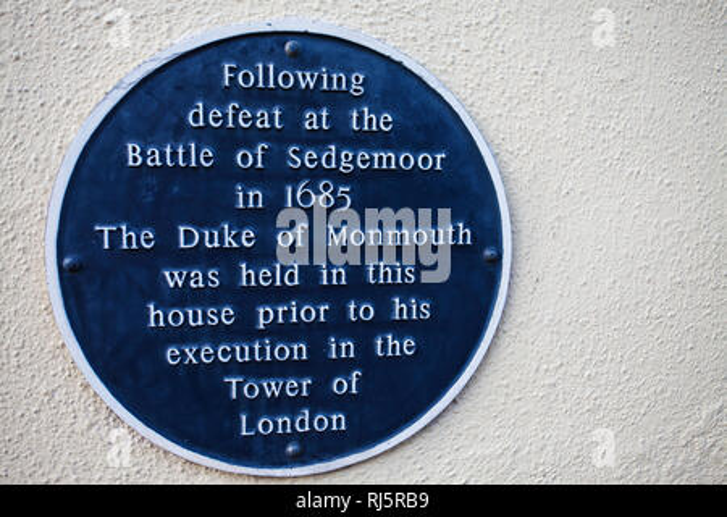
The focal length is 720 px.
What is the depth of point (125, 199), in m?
0.588
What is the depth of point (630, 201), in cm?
68.3
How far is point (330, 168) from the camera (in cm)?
62.0
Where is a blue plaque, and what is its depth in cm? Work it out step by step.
Location: (280, 247)
Edge pixels: (50, 280), (506, 215)
Span in the image = sqrt((506 - 50)**2 + (280 - 215)**2) = 461 px
Real span ~ 39.5 cm
Distance = focal length * real span / span in the image = 720 * 39.5 / 461 = 61.7 cm
